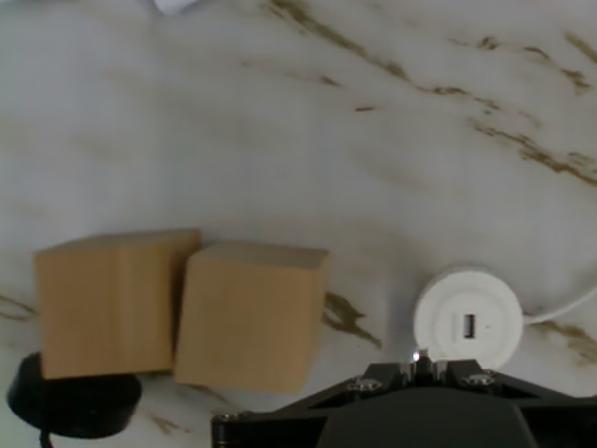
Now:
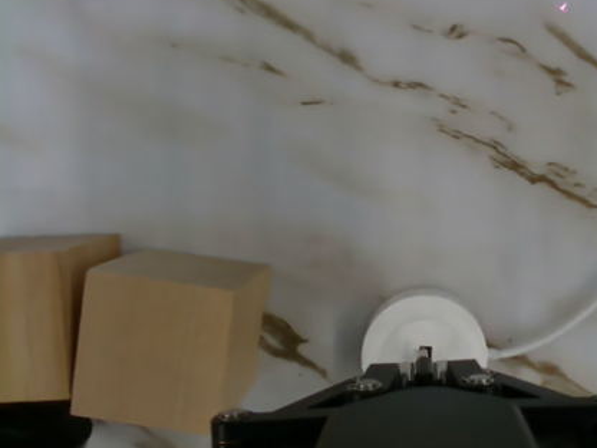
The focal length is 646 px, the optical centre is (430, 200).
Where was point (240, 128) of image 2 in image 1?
[302, 133]
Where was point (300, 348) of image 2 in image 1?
[358, 322]
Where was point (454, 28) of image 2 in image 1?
[486, 40]
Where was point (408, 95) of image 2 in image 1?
[448, 100]
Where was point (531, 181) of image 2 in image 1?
[555, 170]
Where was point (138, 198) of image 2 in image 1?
[216, 197]
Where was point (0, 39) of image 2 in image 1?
[89, 61]
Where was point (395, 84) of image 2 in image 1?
[436, 90]
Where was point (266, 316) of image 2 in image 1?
[328, 295]
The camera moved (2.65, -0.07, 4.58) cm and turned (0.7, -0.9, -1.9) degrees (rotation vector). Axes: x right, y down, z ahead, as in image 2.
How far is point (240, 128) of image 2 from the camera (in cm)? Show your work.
Same point in image 1: (302, 133)
Lens distortion: small
Corrected for the turn = (302, 133) rotated by (-0.7, 0.9, 1.9) degrees = (315, 137)
Disparity in x = 315 - 240 = 75 px
Pixels from centre = 315 - 430 = -115 px
Depth = (focal length × move right - pixels from centre × move ahead) / disparity = (646 × 2.65 - (-115) × 4.58) / 75 = (1711.9 - (-526.7)) / 75 = 2238.6 / 75 = 29.8 cm
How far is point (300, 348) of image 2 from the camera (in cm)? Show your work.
Same point in image 1: (358, 322)
Lens distortion: small
Corrected for the turn = (358, 322) rotated by (-0.7, 0.9, 1.9) degrees = (364, 328)
Disparity in x = 364 - 300 = 64 px
Pixels from centre = 364 - 430 = -66 px
Depth = (focal length × move right - pixels from centre × move ahead) / disparity = (646 × 2.65 - (-66) × 4.58) / 64 = (1711.9 - (-302.28)) / 64 = 2014.18 / 64 = 31.5 cm
